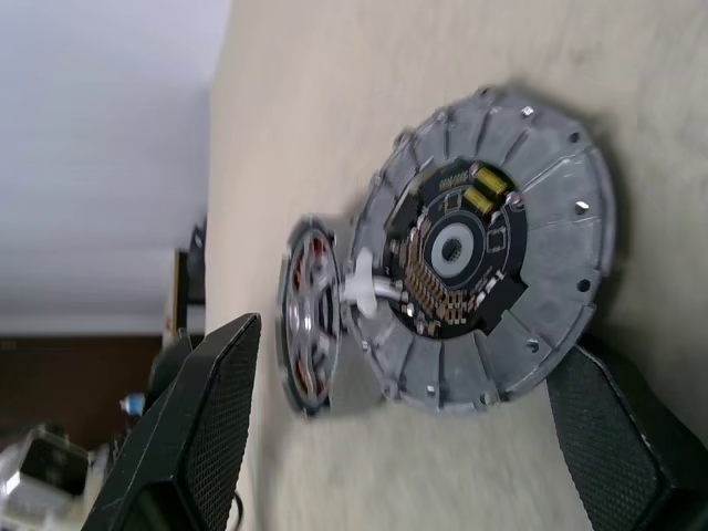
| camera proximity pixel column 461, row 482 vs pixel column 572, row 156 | pixel column 572, row 156 |
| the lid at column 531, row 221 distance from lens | 95mm |
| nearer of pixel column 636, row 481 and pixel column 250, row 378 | pixel column 636, row 481 |
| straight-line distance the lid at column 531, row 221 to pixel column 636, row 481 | 52mm |
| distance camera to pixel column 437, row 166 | 117mm |
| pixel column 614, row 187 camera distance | 89mm |
